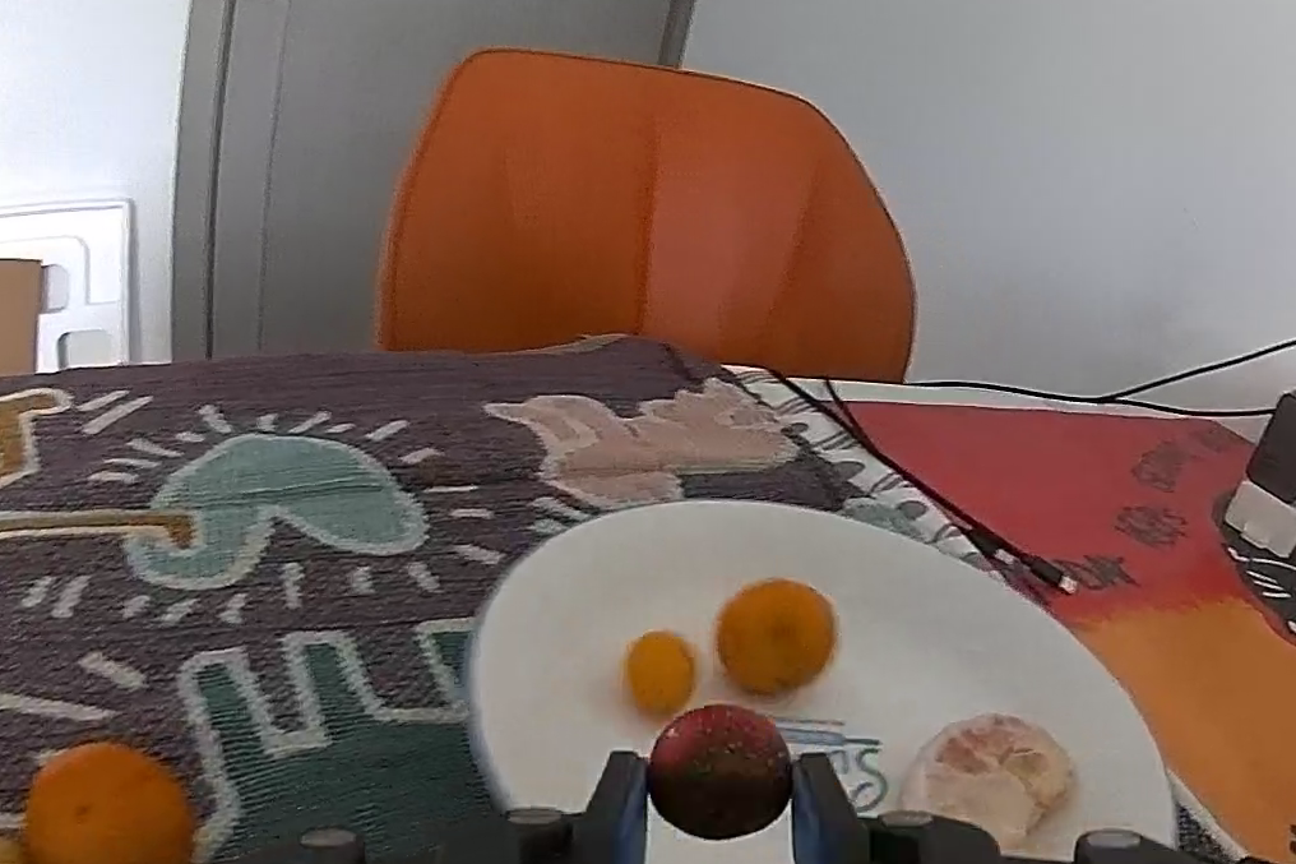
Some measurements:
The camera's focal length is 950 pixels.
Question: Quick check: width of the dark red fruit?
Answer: 2.1 cm.

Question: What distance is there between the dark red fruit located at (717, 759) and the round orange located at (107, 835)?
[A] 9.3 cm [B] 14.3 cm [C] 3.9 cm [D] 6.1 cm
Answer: [B] 14.3 cm

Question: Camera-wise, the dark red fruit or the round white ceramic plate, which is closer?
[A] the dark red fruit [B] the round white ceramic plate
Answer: [A] the dark red fruit

